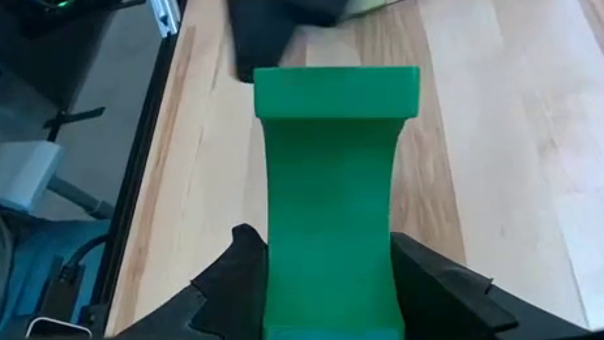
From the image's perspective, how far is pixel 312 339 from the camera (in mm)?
85

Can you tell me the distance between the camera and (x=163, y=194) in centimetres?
32.0

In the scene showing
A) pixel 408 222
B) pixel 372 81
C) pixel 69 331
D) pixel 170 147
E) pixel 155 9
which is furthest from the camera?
pixel 155 9

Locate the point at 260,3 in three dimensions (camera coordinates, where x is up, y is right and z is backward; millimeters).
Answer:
(46, -12, -116)

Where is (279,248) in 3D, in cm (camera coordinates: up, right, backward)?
(-1.7, -0.5, -9.4)

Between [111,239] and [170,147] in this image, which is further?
[170,147]

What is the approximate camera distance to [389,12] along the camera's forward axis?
12.52 inches

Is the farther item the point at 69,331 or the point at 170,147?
the point at 170,147

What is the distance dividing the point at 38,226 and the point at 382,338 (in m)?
0.646

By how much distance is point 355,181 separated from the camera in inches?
3.70

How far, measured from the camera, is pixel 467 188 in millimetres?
228

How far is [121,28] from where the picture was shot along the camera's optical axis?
229.1 centimetres

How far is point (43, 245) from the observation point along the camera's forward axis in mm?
558

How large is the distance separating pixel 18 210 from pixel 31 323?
0.389 m

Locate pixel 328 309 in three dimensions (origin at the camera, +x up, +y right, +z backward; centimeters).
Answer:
(-2.9, 0.5, -8.7)

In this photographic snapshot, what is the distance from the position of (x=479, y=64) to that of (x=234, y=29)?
0.197 meters

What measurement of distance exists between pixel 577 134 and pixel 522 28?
0.273 feet

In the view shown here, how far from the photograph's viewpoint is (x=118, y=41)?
2.233 meters

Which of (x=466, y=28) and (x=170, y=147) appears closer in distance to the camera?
(x=466, y=28)

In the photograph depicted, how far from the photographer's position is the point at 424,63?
0.281 meters

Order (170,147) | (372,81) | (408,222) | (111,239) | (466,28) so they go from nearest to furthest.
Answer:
(372,81) → (408,222) → (466,28) → (111,239) → (170,147)

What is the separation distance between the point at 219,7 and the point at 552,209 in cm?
34.7

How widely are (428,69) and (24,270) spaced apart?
1.840 feet
